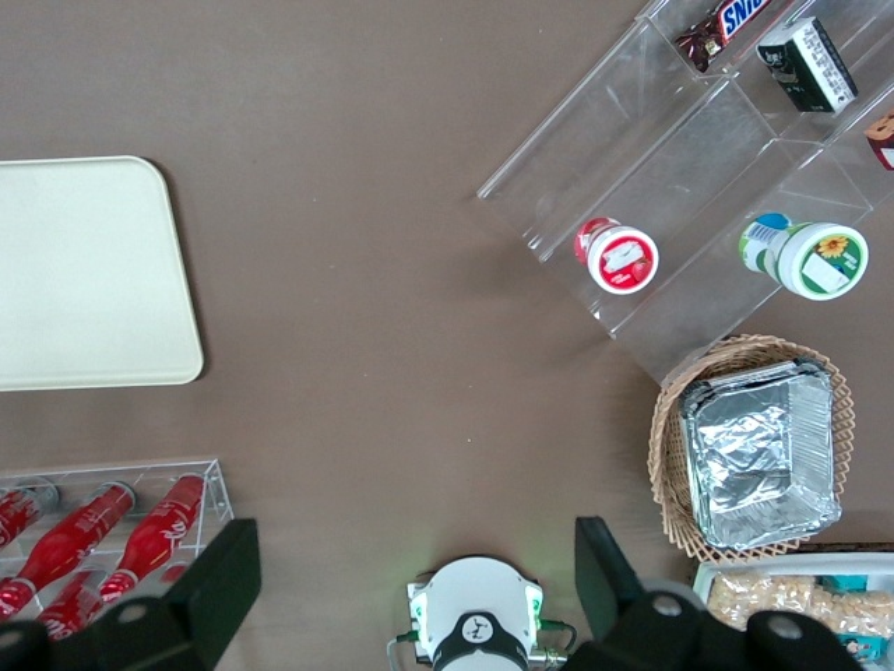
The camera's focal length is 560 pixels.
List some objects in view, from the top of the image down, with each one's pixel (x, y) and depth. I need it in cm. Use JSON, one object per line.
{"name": "clear plastic organizer", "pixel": [668, 148], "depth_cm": 57.2}
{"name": "white red-lidded cup", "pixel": [622, 259], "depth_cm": 42.7}
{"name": "silver foil container", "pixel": [760, 452], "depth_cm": 60.6}
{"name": "round wicker basket", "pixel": [667, 459], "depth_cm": 65.8}

